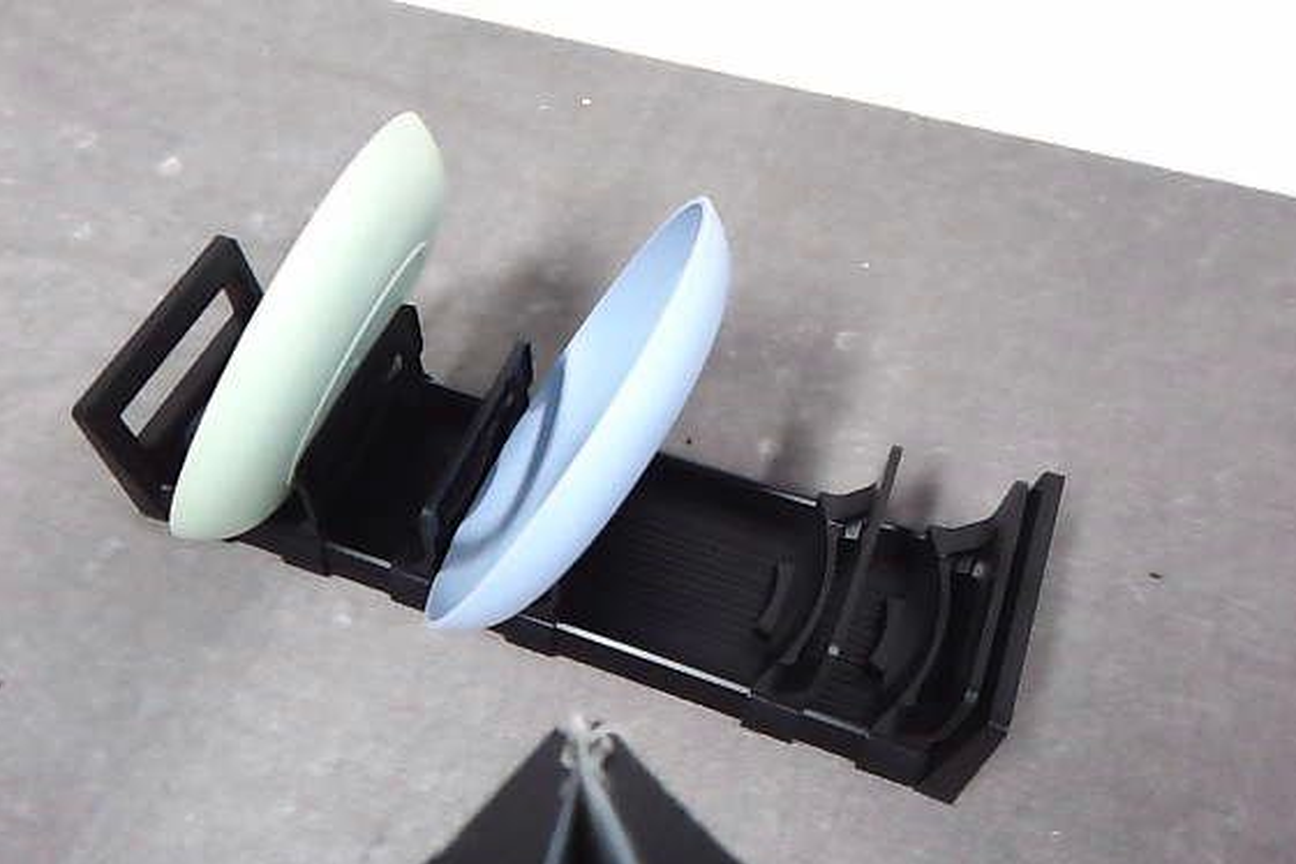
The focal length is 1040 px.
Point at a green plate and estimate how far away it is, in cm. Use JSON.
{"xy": [308, 322], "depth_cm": 35.2}
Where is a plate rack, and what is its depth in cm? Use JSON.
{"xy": [922, 624], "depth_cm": 44.9}
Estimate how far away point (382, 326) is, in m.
0.437
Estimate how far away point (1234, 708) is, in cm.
44.6
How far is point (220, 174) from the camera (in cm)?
63.2
